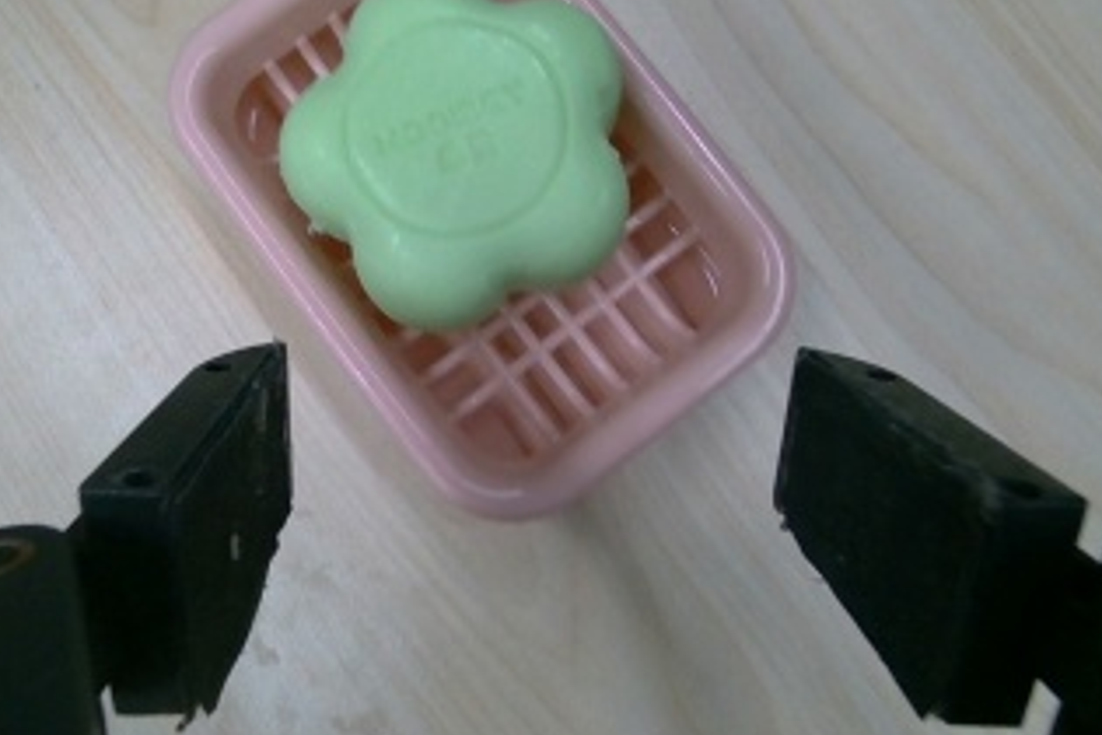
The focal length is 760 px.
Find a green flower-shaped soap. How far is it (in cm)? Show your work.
Position in the image: (456, 173)
Endpoints: (281, 150), (613, 150)
Apparent size = 613 - 281 = 332 px
True size ≈ 5.9 cm
Depth = focal length × true size / apparent size = 760 × 5.9 / 332 = 13.5 cm
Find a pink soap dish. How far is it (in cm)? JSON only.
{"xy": [701, 358], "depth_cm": 14.6}
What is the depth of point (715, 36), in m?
0.18
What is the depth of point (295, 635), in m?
0.17
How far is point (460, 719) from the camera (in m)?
0.17
